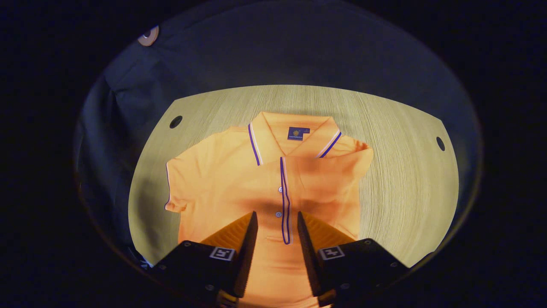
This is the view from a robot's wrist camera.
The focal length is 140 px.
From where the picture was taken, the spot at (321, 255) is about 6.1 centimeters away.
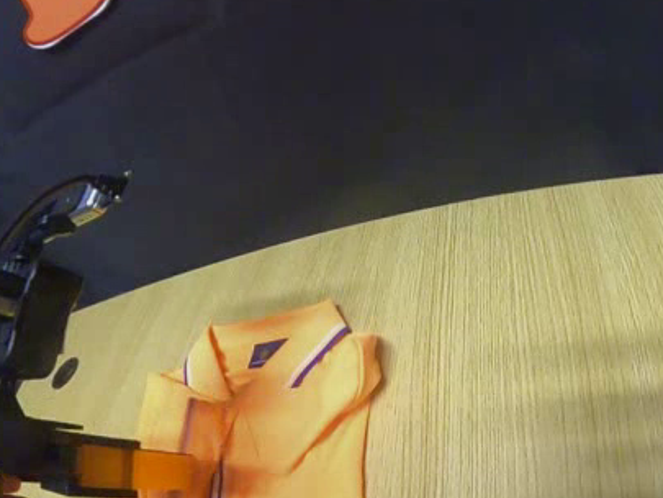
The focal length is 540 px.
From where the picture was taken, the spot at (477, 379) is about 34.2 centimeters away.
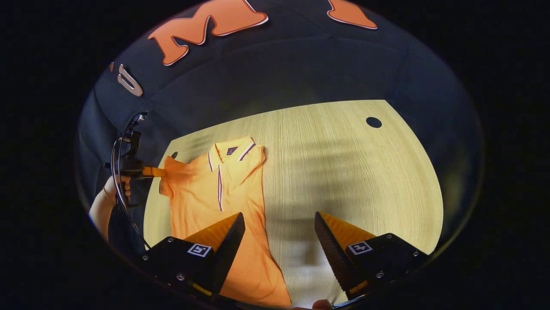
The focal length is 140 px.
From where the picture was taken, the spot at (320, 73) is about 33.4 centimeters away.
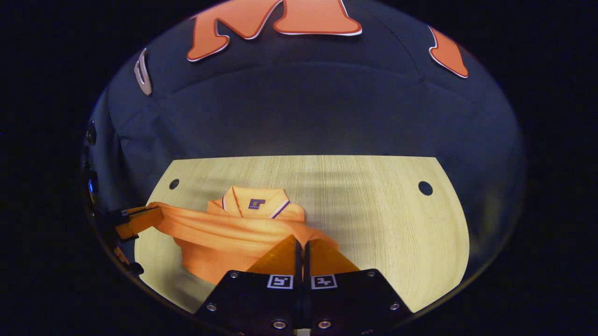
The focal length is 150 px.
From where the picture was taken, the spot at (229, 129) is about 37.1 centimeters away.
